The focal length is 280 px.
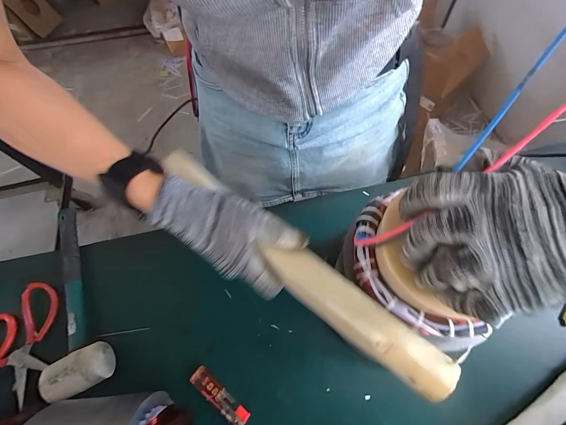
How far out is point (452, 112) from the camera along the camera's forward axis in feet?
4.604

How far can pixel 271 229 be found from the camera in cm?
25.2

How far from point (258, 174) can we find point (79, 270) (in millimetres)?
329

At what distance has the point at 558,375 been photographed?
13.68 inches

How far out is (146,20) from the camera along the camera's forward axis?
1.746m

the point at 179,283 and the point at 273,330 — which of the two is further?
the point at 179,283

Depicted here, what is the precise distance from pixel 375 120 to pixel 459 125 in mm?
1223

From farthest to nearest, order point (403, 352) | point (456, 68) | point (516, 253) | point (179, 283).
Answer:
1. point (456, 68)
2. point (179, 283)
3. point (403, 352)
4. point (516, 253)

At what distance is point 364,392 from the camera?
357 mm

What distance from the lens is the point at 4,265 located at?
0.442 meters

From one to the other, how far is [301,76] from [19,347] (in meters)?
0.505

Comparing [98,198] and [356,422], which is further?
[98,198]

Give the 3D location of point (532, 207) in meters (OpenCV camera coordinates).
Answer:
(0.144, -0.003, 0.164)

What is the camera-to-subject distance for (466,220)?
0.168m

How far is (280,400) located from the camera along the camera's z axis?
0.355 meters

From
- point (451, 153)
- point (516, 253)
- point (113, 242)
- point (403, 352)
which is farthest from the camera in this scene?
point (451, 153)

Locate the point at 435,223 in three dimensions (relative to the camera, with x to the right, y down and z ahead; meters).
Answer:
(0.093, 0.007, 0.173)

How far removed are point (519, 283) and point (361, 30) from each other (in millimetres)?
257

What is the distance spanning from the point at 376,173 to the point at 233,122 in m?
0.310

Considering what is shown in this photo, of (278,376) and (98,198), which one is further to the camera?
(98,198)

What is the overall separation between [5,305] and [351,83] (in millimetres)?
582

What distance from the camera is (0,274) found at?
0.439 m

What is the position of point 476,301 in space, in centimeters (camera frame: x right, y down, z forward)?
(11.5, 5.3, 16.9)
